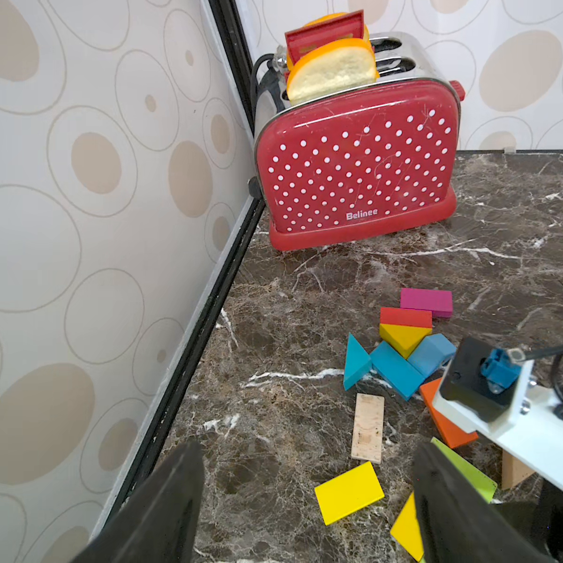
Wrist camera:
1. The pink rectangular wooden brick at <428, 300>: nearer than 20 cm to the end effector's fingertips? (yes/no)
No.
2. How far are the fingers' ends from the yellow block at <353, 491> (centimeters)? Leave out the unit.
24.7
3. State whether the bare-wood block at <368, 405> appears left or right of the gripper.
right
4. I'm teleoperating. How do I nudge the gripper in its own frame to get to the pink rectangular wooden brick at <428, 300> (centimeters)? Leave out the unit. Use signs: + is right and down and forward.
(15.4, 10.7, 27.5)
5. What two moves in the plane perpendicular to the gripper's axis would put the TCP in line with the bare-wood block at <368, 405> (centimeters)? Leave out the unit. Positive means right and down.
(7.0, 17.4)
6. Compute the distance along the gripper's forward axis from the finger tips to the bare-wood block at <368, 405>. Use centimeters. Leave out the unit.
18.1
